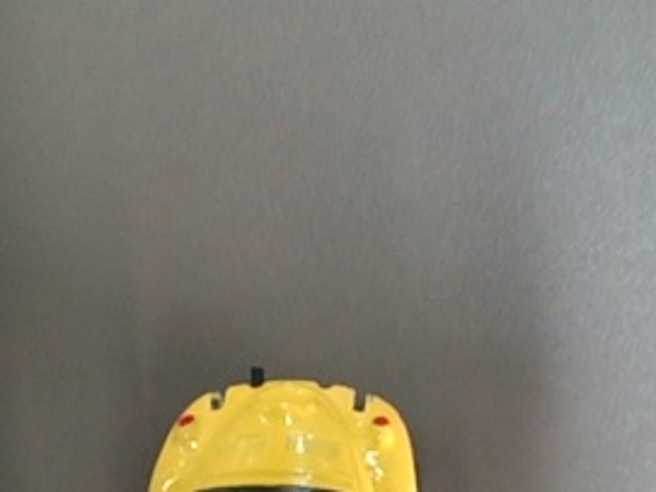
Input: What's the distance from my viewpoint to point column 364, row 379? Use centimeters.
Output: 16.4 cm
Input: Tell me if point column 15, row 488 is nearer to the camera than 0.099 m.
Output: no
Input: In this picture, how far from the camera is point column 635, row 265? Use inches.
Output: 6.3 in
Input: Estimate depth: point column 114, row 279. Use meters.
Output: 0.172 m
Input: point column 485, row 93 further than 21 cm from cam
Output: no
